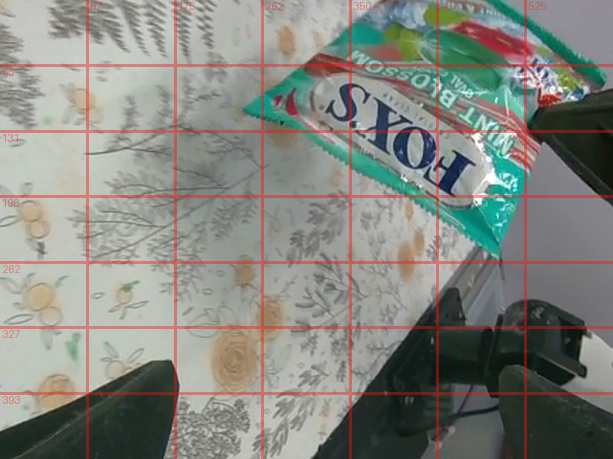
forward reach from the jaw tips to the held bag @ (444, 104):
16.0 centimeters
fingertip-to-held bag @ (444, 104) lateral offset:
4.9 centimeters right
